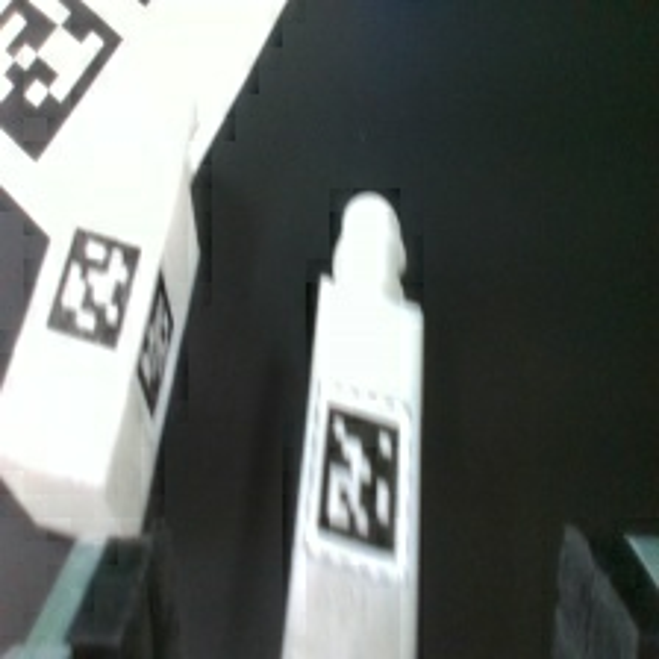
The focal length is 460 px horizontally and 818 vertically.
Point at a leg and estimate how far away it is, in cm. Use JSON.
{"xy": [366, 398], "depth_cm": 12.7}
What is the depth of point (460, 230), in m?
0.184
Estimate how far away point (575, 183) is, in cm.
19.7
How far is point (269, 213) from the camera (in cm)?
17.7
